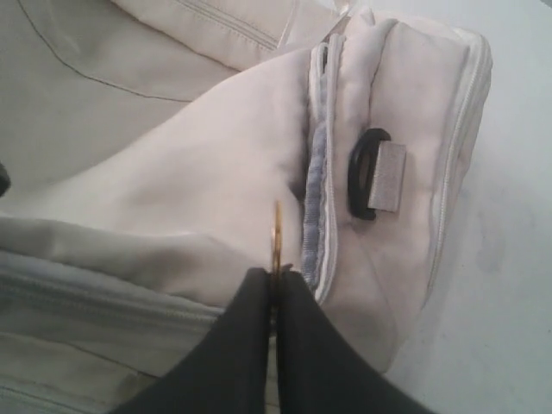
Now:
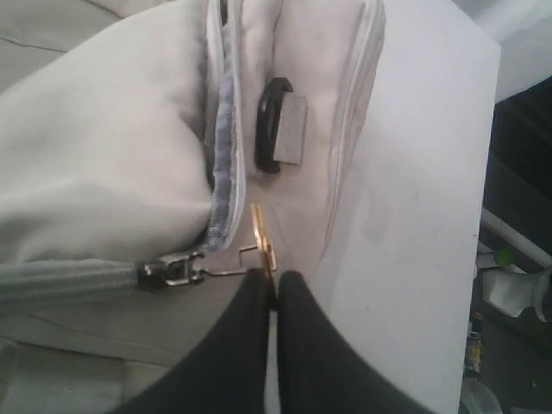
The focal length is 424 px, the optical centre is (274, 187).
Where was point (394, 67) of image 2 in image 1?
[510, 87]
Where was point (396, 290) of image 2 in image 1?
[524, 328]
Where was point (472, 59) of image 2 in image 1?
out of view
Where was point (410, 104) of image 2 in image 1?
[530, 125]
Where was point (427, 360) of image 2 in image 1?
out of view
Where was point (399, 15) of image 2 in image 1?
[513, 32]
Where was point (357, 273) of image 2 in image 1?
[478, 308]
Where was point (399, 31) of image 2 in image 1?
[514, 49]
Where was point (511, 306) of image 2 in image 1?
out of view
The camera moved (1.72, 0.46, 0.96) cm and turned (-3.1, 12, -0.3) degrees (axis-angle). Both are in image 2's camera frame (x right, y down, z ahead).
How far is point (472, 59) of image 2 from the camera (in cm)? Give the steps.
In image 1: out of view, so can't triangulate
Estimated depth ≈ 59.6 cm
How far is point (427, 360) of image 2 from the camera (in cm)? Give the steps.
In image 1: out of view, so can't triangulate
Estimated depth ≈ 38.9 cm
